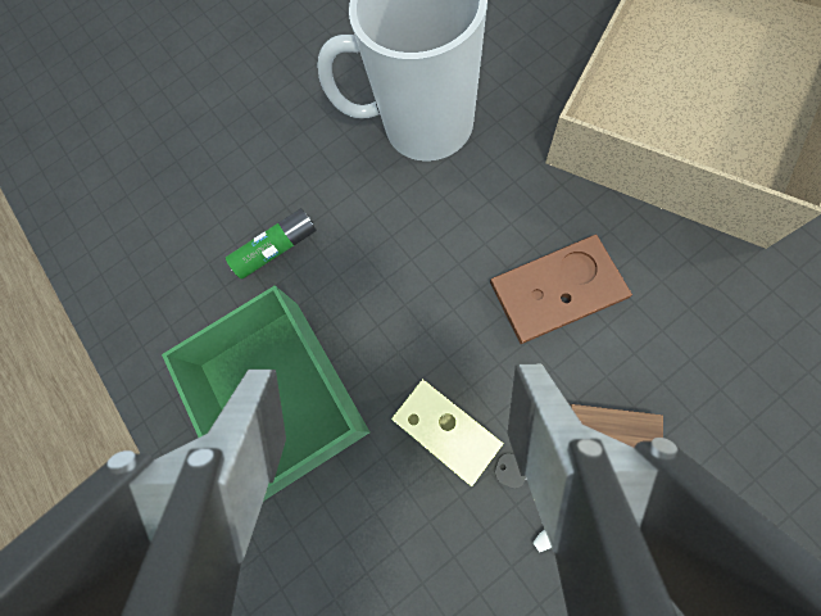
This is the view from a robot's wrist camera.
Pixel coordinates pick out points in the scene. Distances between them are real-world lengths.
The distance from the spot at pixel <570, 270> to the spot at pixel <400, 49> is 211 millimeters.
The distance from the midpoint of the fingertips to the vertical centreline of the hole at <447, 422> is 9 millimeters.
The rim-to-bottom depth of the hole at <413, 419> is 9 millimeters.
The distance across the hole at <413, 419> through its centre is 7 millimeters.
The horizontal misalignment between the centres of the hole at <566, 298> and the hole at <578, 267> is 25 millimeters.
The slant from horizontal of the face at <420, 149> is 87°.
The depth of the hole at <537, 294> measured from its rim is 3 millimeters.
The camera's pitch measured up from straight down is 17°.
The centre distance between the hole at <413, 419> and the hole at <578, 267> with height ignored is 158 millimeters.
